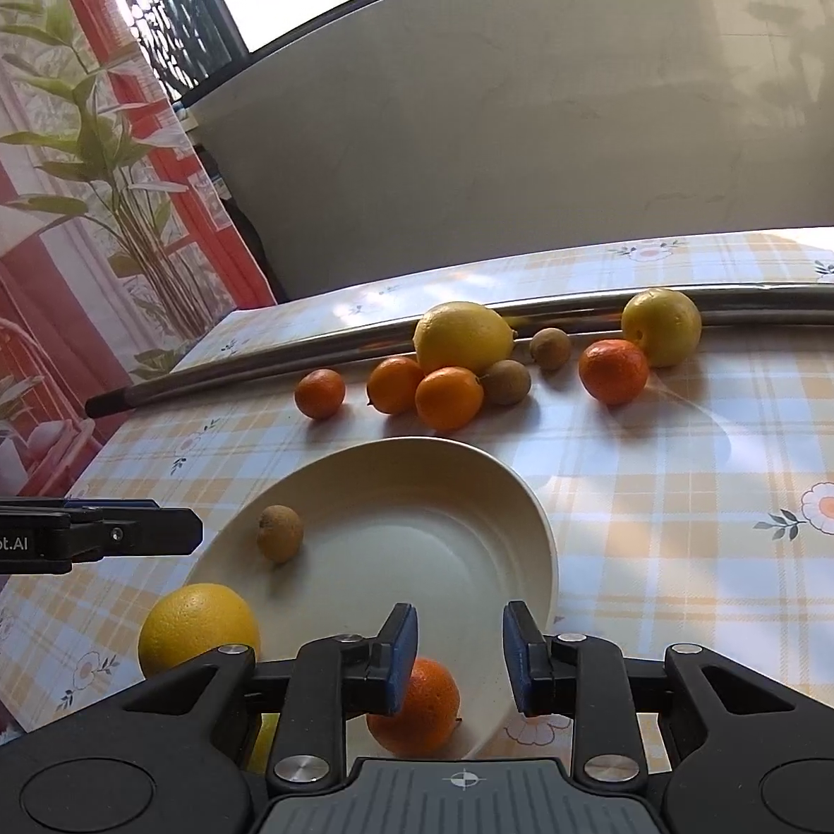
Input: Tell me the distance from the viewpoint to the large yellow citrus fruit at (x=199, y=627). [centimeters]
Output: 20.5 centimeters, roughly.
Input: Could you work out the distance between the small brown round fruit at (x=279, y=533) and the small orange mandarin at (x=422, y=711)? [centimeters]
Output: About 16.5 centimeters apart.
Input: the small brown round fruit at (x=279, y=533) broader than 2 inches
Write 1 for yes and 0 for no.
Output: 0
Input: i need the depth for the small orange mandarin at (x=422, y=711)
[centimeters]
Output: Roughly 13.4 centimeters from the viewpoint.
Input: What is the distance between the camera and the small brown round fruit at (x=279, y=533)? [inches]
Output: I'd estimate 10.6 inches.
